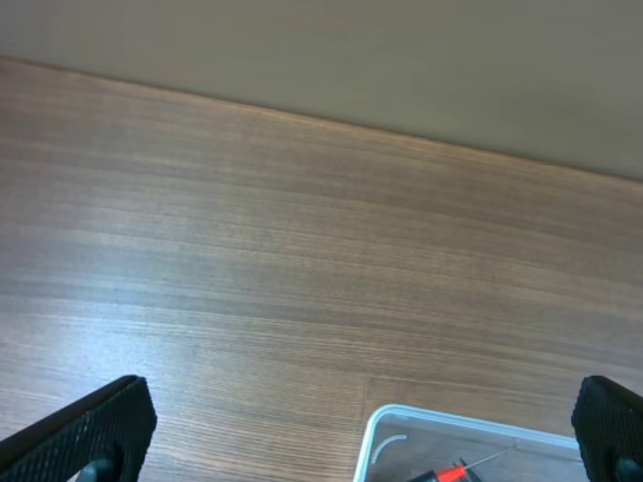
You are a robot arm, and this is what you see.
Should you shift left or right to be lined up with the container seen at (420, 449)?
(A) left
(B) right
(B)
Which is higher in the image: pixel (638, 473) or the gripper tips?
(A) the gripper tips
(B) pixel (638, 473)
(A)
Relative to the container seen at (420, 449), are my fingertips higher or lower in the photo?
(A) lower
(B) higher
(B)
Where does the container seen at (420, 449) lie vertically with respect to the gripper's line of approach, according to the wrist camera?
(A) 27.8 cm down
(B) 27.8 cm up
(A)
